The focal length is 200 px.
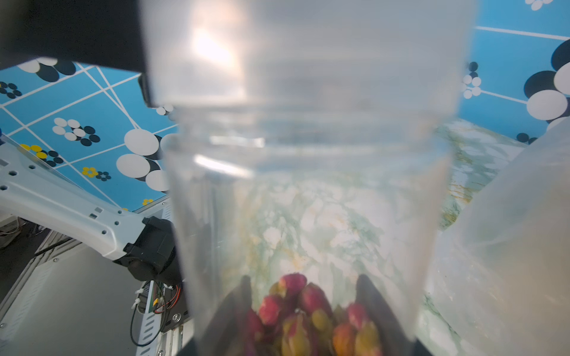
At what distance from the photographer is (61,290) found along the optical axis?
1.613 feet

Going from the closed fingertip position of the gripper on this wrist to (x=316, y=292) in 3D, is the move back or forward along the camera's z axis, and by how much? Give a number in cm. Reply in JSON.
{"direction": "forward", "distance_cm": 15.8}

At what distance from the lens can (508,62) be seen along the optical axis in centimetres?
39.5

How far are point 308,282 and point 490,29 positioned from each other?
0.574 m

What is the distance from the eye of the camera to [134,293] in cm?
43.4

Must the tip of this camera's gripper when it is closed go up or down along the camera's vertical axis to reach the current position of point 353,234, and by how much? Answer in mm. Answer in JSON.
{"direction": "down", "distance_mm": 48}

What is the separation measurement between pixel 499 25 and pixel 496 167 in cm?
26.1

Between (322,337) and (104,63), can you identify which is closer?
(322,337)

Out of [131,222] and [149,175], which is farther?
[149,175]

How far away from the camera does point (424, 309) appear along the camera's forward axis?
292mm

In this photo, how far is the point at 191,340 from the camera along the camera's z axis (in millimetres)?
66

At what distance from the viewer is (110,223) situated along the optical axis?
31.4cm

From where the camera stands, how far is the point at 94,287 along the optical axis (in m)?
0.472

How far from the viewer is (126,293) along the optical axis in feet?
1.442

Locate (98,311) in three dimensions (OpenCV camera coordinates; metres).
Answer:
(-0.426, 0.276, 0.428)

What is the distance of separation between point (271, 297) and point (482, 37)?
0.611 meters

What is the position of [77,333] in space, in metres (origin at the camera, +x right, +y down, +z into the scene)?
(-0.450, 0.304, 0.408)

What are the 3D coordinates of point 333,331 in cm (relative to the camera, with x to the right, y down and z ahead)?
(2.3, 9.2, 12.4)

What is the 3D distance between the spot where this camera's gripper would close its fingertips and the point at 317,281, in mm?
230

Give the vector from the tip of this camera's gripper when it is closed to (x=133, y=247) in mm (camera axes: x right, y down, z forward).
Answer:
(-274, 64, 237)

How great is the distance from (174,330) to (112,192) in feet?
1.614

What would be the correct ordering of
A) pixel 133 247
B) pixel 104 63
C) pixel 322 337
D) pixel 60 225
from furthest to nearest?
pixel 133 247 > pixel 60 225 > pixel 104 63 > pixel 322 337

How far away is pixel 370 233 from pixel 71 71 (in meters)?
0.710

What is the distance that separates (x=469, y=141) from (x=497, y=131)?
63 millimetres

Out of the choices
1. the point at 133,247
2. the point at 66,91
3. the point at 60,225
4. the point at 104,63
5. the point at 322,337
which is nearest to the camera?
the point at 322,337

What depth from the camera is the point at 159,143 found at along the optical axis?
57.5cm

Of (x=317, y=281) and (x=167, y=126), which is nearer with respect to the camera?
(x=317, y=281)
